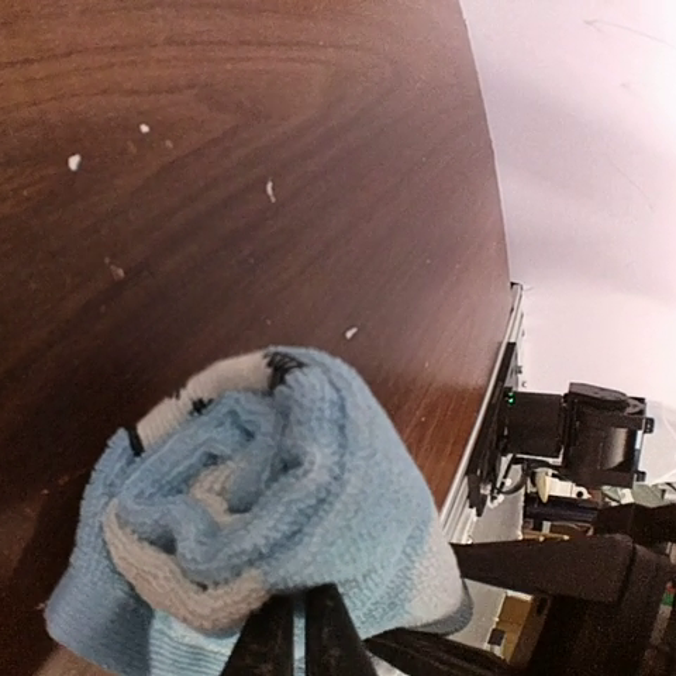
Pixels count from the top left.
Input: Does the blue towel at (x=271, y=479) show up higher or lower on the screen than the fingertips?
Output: higher
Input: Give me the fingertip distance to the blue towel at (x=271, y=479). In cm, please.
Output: approx. 3.5 centimeters
